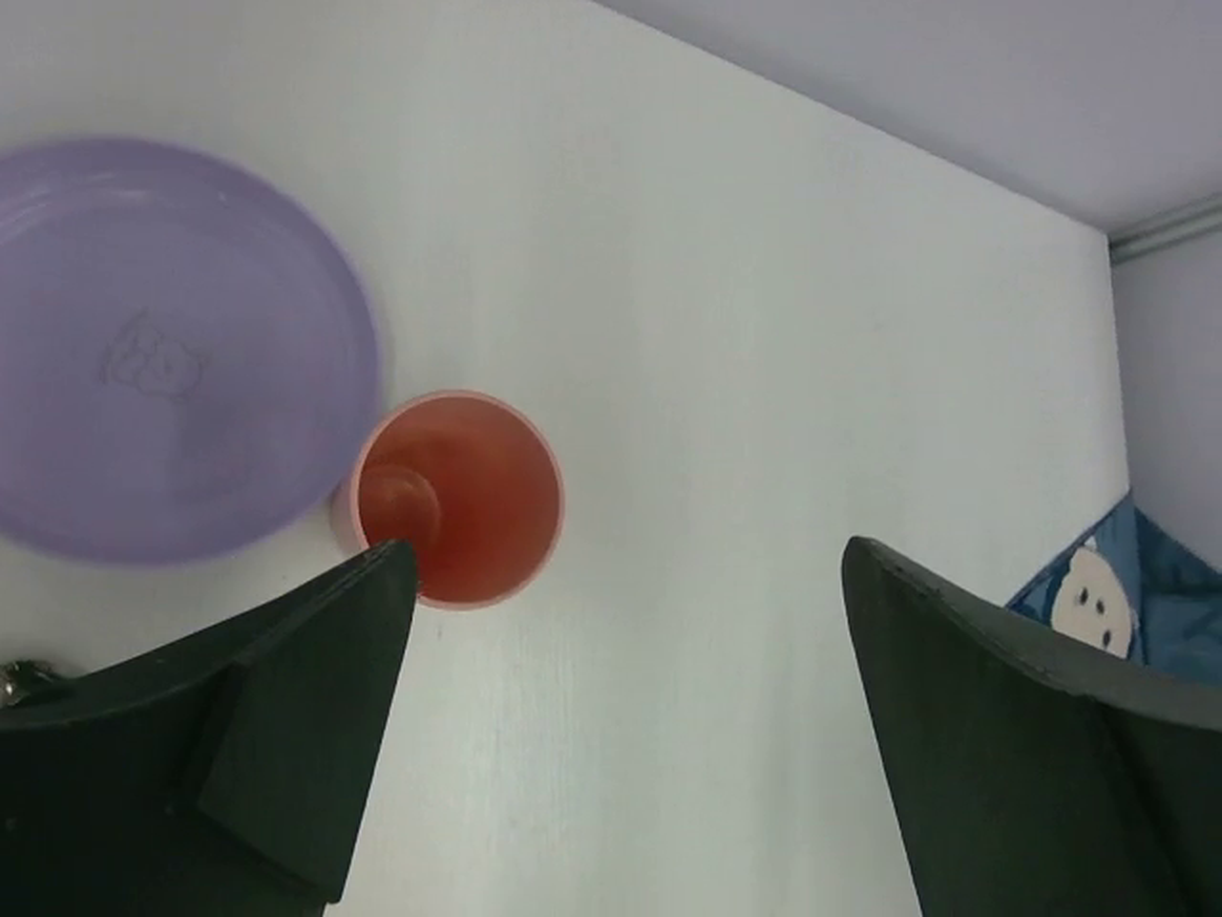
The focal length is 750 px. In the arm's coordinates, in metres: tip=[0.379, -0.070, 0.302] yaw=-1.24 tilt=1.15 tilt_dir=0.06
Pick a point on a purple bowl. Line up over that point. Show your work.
Purple bowl: at (188, 344)
Going straight down, the gripper lands at: (352, 592)
Offset right in the picture ≈ -0.088 m
Offset up in the picture ≈ 0.118 m
Picture right, in the arm's axes = (cos(yaw), sin(yaw)) = (cos(-1.24), sin(-1.24)) = (0.325, -0.946)
Picture up, in the arm's axes = (-sin(yaw), cos(yaw)) = (0.946, 0.325)
Move = offset right × picture right + offset up × picture up = -0.088 × (0.325, -0.946) + 0.118 × (0.946, 0.325) = (0.083, 0.122) m
Goal = tip + move = (0.379, -0.070) + (0.083, 0.122) = (0.462, 0.052) m
Length of the move = √(0.083² + 0.122²) = 0.148 m
Lined up to begin with (within 0.02 m)? 0.148 ≥ 0.02, so no
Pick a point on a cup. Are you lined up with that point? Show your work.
Cup: at (455, 476)
Going straight down, the gripper lands at: (352, 592)
Offset right in the picture ≈ 0.039 m
Offset up in the picture ≈ 0.059 m
Picture right, in the arm's axes = (cos(yaw), sin(yaw)) = (cos(-1.24), sin(-1.24)) = (0.325, -0.946)
Picture up, in the arm's axes = (-sin(yaw), cos(yaw)) = (0.946, 0.325)
Move = offset right × picture right + offset up × picture up = 0.039 × (0.325, -0.946) + 0.059 × (0.946, 0.325) = (0.068, -0.018) m
Goal = tip + move = (0.379, -0.070) + (0.068, -0.018) = (0.447, -0.088) m
Length of the move = √(0.068² + (-0.018)²) = 0.070 m
Lined up (within 0.02 m)? 0.070 ≥ 0.02, so no
